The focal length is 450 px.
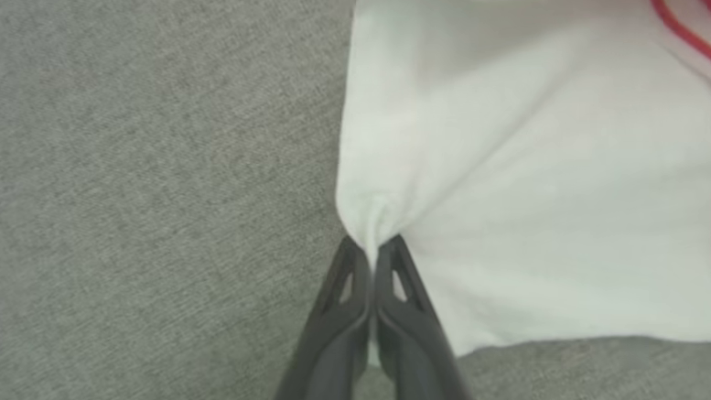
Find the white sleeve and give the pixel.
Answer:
(548, 176)

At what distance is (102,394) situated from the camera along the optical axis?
13.1 cm

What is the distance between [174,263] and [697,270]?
0.152 meters

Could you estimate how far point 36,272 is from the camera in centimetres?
13.5

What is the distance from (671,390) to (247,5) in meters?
0.168

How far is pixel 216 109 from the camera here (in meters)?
0.133

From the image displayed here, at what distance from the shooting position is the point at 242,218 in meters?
0.131

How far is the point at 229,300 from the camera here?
13.0cm

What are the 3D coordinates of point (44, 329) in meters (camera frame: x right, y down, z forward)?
(-0.096, 0.040, 0.134)

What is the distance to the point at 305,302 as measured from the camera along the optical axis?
0.423 ft

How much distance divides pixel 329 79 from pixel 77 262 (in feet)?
0.310

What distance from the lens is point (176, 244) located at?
0.132 meters

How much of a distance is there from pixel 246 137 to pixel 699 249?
0.441 ft

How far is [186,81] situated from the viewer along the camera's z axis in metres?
0.135

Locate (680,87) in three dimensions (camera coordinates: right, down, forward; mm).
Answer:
(89, -31, 121)
